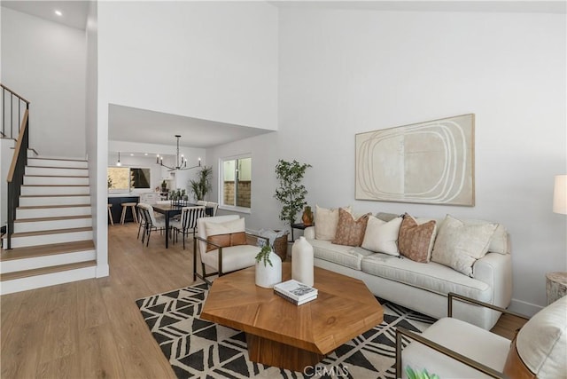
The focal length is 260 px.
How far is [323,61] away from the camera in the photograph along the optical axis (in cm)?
457

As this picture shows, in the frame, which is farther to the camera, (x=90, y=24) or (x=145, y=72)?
(x=90, y=24)

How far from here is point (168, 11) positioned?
161 inches

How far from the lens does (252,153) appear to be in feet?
20.8

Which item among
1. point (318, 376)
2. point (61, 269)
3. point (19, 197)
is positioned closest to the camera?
point (318, 376)

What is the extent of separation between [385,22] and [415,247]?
10.3ft

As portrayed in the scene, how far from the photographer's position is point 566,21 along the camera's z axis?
247cm

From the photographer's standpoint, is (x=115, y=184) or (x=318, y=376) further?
(x=115, y=184)

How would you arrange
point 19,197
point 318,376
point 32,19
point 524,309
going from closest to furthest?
point 318,376 → point 524,309 → point 19,197 → point 32,19

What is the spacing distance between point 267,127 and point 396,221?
10.7 feet

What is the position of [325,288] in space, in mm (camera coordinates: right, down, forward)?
(348, 812, 2174)

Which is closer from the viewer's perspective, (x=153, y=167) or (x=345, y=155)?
(x=345, y=155)

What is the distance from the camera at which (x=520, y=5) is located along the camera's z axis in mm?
2588

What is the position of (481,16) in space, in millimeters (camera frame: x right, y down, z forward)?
(2197, -1917, 2920)

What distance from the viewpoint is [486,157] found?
9.55ft

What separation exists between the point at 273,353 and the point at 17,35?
8.59m

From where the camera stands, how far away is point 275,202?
18.6ft

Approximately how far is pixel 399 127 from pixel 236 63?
10.3 ft

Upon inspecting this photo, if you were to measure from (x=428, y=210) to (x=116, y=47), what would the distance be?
15.6ft

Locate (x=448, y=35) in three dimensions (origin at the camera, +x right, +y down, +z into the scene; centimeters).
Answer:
(198, -185, 316)

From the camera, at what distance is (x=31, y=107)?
6.20 m

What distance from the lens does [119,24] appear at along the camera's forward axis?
3.68 meters

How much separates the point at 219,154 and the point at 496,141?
6451mm
